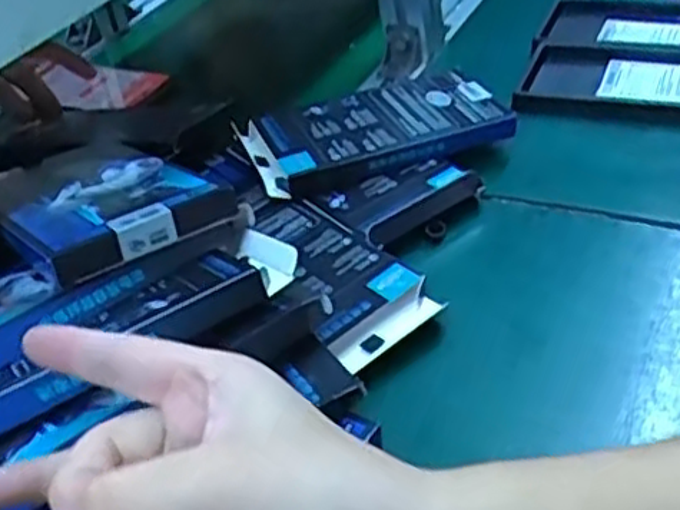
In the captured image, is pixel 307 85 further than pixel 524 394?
Yes

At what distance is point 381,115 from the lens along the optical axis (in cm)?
61.9

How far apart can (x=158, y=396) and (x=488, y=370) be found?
23.0 cm

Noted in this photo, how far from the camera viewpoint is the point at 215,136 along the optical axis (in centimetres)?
65.8

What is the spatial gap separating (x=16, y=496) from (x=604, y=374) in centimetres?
28.6

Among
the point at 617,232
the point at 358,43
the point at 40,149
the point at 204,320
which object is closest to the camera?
the point at 204,320

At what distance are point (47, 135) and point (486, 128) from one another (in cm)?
34.8

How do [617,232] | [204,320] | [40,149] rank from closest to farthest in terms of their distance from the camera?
1. [204,320]
2. [617,232]
3. [40,149]

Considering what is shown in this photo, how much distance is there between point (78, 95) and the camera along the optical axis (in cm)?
78.0

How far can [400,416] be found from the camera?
45.1 centimetres

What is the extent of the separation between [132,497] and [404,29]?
0.59 meters

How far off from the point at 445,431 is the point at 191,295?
0.478 ft

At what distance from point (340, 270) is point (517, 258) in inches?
4.26

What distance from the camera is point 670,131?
1.997ft

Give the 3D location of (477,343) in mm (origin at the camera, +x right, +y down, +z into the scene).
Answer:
(76, 49, 482)

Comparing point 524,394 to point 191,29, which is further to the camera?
point 191,29

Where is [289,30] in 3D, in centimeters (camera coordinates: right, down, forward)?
(-9.1, -40.6, 158.7)

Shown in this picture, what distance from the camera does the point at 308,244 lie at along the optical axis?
53.4cm

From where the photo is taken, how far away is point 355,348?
47.8 centimetres

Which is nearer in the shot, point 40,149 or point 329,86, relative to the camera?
point 40,149

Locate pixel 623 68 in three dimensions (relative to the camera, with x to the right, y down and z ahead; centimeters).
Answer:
(22.4, -14.8, 68.5)

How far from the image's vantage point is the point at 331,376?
0.43 m

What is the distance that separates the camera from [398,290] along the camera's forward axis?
0.49 m
